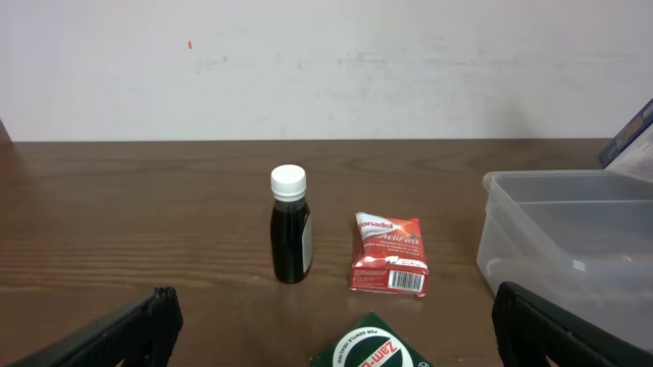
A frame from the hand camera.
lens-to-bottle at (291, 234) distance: 29.1 cm.
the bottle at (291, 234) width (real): 3.6 cm.
